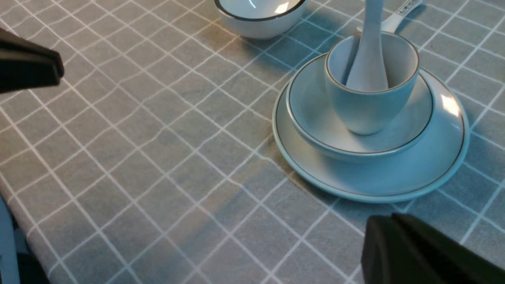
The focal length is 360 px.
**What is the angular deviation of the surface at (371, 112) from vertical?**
approx. 9 degrees

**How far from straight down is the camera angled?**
approx. 36 degrees

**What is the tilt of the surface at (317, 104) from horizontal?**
approx. 36 degrees

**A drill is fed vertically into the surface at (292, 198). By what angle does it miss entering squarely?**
approx. 0 degrees

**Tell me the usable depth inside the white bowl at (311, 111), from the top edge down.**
approx. 4.4 cm

